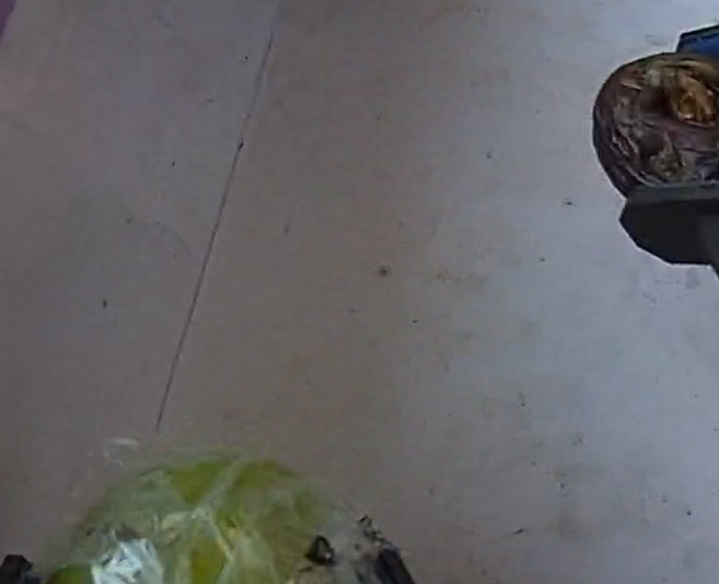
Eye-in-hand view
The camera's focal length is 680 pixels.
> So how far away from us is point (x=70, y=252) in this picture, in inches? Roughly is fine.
5 in
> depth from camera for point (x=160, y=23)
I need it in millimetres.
158 mm
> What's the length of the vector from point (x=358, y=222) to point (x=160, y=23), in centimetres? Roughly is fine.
8 cm
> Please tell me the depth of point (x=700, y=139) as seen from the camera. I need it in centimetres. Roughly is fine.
11 cm
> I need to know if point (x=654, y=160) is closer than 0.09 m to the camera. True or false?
false
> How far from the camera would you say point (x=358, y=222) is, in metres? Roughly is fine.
0.20 m
